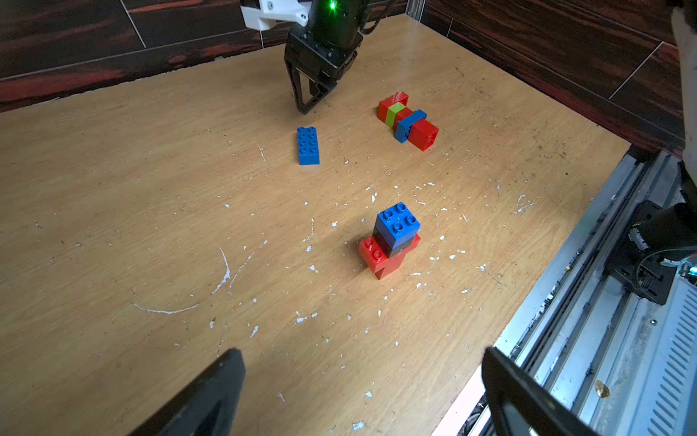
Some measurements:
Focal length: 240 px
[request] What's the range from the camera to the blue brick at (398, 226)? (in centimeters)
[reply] Roughly 23.4 centimeters
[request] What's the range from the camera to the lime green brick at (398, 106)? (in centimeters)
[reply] Roughly 45.3 centimeters
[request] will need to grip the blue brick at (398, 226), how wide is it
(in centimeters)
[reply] Roughly 3.5 centimeters
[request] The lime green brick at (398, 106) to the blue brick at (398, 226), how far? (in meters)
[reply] Roughly 0.300 meters
